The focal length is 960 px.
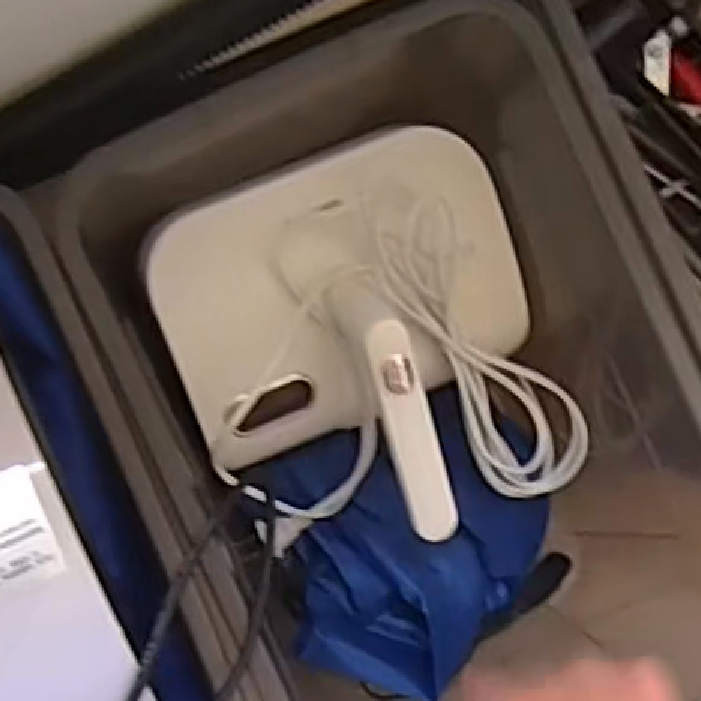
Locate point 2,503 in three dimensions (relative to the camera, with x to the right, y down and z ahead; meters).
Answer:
(-0.160, 0.070, 0.422)

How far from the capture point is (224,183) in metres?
0.617

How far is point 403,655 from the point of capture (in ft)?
2.215

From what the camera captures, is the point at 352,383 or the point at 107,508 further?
the point at 352,383

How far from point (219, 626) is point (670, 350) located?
302 mm

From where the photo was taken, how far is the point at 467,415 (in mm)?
673

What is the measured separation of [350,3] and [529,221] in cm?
19.5

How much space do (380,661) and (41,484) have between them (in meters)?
0.325

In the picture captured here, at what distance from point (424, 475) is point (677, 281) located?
0.184 metres

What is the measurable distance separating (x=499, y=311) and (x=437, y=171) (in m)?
0.104

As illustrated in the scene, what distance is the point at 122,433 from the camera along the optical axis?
20.68 inches

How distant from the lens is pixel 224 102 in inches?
23.66

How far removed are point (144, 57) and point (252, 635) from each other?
375 millimetres

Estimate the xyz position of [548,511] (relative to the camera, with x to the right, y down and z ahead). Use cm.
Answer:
(15.2, 12.7, 77.3)

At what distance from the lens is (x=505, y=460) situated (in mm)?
690

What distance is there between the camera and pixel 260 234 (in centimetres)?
61.7

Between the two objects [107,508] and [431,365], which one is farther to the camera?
[431,365]

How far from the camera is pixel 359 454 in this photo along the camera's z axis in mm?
713

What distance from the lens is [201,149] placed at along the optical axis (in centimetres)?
60.0

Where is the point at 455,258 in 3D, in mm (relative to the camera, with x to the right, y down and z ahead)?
(67, -58, 661)
